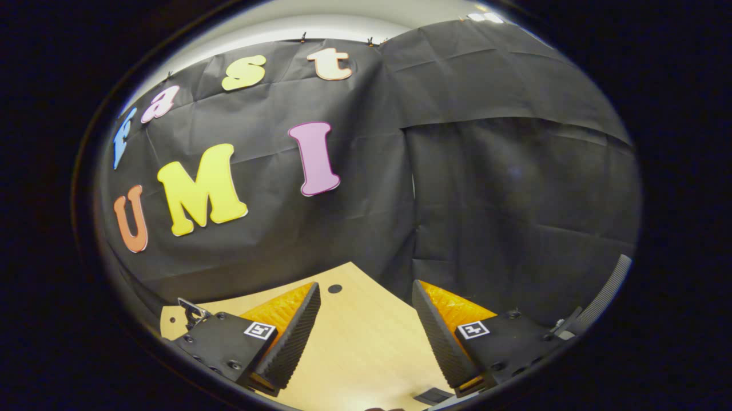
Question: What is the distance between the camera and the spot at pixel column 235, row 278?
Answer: The depth is 60.7 cm.

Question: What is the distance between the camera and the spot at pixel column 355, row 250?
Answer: The depth is 96.2 cm.

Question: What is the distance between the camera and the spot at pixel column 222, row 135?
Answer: The depth is 52.3 cm.

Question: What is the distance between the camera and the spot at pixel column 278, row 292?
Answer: The depth is 67.7 cm.

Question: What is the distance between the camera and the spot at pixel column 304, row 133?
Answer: The depth is 71.4 cm.

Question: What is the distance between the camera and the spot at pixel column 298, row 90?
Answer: The depth is 66.3 cm.

